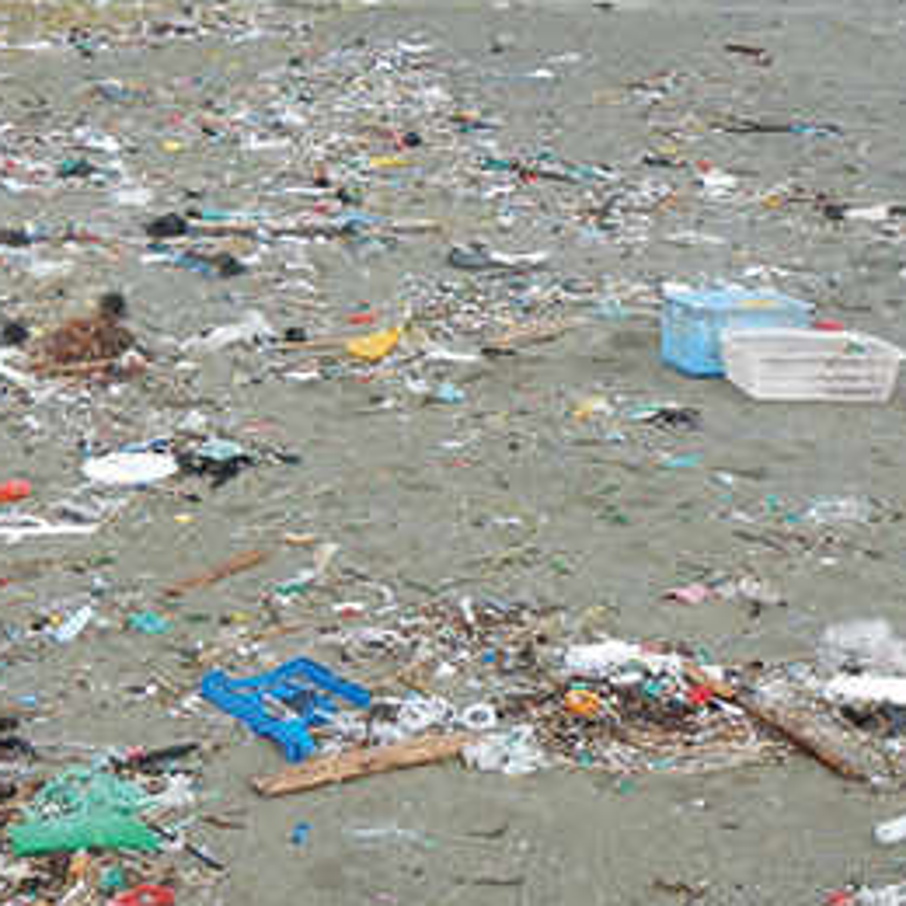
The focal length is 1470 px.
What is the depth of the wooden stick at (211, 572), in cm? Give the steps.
Edge pixels: (164, 594), (267, 550)
Actual span ~ 29.5 cm
Span in the image = sqrt((267 - 164)**2 + (594 - 550)**2) = 112 px
Depth = focal length * actual span / span in the image = 1470 * 29.5 / 112 = 387.2 cm
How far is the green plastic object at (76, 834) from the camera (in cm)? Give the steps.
Edge pixels: (9, 836), (154, 832)
Actual span ~ 27.3 cm
Span in the image = sqrt((154 - 9)**2 + (836 - 832)**2) = 145 px
Depth = focal length * actual span / span in the image = 1470 * 27.3 / 145 = 276.8 cm
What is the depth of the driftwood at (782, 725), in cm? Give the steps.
Edge pixels: (680, 666), (863, 781)
Actual span ~ 47.3 cm
Span in the image = sqrt((863 - 680)**2 + (781 - 666)**2) = 216 px
Depth = focal length * actual span / span in the image = 1470 * 47.3 / 216 = 321.9 cm
